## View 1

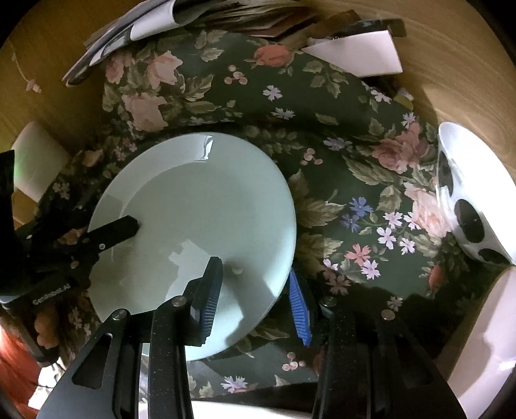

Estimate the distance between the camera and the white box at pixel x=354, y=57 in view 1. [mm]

About 98 millimetres

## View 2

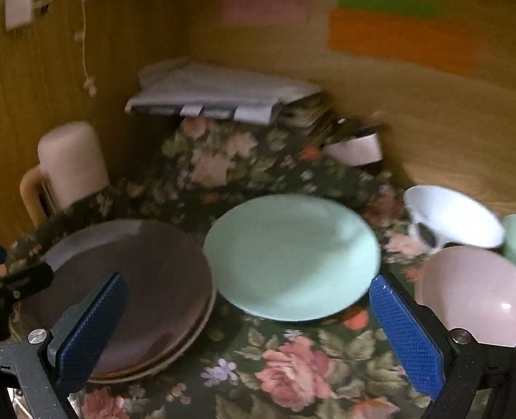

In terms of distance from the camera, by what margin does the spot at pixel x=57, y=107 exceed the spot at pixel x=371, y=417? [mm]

About 131 millimetres

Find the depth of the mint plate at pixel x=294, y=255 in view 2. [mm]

About 309 millimetres

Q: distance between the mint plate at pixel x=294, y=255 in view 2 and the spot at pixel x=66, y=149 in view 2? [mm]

About 282 millimetres

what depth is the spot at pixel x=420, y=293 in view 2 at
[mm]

About 191 millimetres

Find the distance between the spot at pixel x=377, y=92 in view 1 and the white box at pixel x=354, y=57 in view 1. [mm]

About 30 millimetres

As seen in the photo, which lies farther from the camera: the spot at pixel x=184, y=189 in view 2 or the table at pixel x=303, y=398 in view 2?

The spot at pixel x=184, y=189 in view 2

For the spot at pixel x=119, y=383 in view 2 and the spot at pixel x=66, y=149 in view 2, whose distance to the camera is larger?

The spot at pixel x=66, y=149 in view 2

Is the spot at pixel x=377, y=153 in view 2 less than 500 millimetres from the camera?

Yes

